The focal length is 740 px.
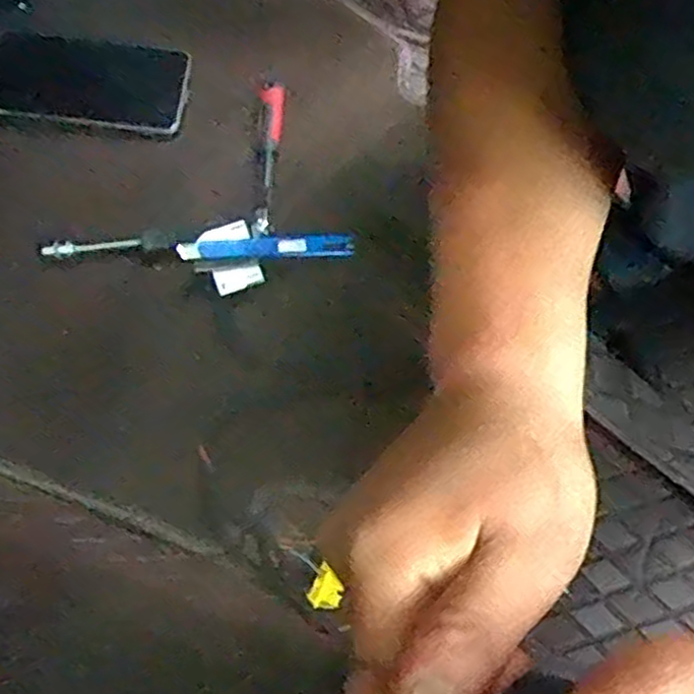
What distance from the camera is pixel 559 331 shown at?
0.840 feet

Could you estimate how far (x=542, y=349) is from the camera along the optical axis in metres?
0.248

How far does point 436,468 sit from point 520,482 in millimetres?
25

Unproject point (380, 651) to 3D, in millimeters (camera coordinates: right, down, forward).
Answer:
(9, 81, 194)

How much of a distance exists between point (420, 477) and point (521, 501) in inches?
1.18

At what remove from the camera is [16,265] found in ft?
1.815

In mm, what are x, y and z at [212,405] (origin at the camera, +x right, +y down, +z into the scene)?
(-108, 48, 594)

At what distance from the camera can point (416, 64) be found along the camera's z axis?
604 millimetres

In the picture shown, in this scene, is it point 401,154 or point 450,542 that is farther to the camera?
point 401,154

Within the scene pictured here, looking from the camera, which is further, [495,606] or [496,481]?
[496,481]

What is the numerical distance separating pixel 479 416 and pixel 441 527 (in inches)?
1.76

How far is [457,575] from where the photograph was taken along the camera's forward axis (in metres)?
0.203

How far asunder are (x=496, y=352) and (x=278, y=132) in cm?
38.8

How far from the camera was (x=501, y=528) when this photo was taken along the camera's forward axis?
7.99 inches

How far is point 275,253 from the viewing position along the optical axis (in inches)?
21.12

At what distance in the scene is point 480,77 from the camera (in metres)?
0.343

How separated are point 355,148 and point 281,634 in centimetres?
37.5

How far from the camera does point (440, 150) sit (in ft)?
1.146

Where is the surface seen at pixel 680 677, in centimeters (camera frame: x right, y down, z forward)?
(7.6, 7.5, 16.7)

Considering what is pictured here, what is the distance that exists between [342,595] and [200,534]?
10.4 centimetres

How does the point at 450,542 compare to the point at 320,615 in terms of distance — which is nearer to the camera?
the point at 450,542

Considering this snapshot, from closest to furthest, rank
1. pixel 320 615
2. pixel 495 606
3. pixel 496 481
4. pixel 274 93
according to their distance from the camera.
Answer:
pixel 495 606
pixel 496 481
pixel 320 615
pixel 274 93

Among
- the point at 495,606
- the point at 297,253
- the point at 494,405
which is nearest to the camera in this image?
the point at 495,606
